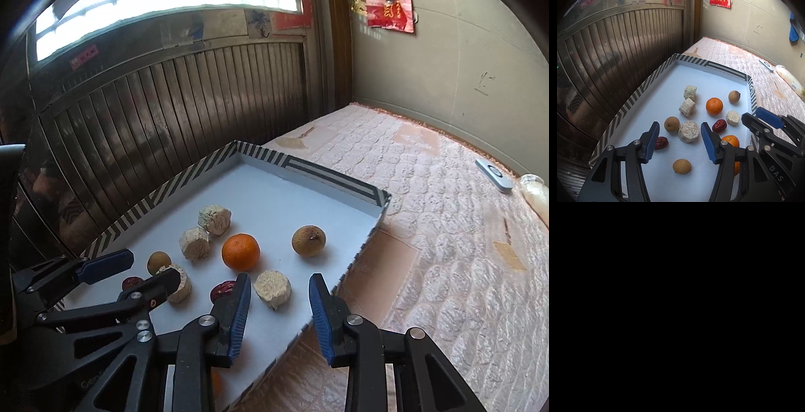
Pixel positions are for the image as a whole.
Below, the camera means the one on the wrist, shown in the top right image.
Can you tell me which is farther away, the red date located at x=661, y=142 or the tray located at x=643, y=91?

The tray.

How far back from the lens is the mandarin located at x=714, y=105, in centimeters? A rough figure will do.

15 cm.

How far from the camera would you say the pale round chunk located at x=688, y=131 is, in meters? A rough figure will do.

0.13 m.

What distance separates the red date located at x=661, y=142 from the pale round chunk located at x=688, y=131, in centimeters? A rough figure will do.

4 cm.

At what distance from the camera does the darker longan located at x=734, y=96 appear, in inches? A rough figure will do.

7 in.

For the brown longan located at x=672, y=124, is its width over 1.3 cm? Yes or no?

Yes.

